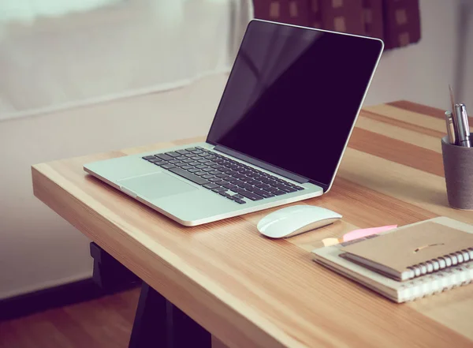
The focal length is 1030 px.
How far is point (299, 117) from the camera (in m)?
1.477
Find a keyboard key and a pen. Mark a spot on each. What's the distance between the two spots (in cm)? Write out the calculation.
Keyboard key: pixel (188, 176), depth: about 144.6 cm
Pen: pixel (463, 125), depth: about 134.4 cm
Offset across the image: about 37.0 cm
Depth offset = 144.6 - 134.4 = 10.2 cm
Straight-line distance = sqrt(offset across the image^2 + depth offset^2) = sqrt(37.0^2 + 10.2^2) = 38.4 cm
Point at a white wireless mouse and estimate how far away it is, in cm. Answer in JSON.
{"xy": [296, 221], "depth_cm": 127.9}
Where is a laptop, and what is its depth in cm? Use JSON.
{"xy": [261, 129], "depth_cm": 153.4}
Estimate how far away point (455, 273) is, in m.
1.141
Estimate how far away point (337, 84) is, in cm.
143.5
